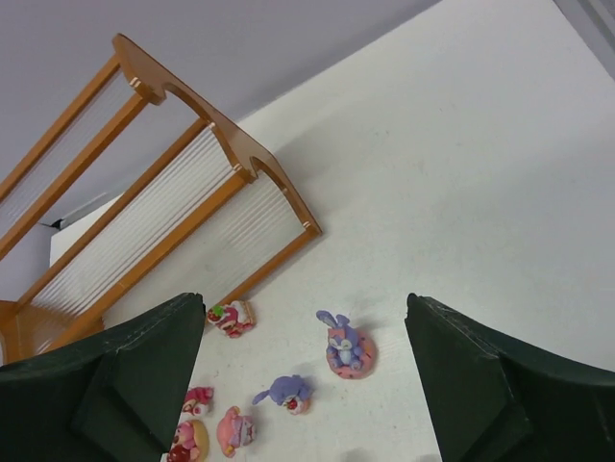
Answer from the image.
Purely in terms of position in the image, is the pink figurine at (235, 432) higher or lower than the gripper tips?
lower
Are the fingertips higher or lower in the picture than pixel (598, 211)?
lower
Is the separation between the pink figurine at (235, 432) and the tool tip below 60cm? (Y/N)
Y
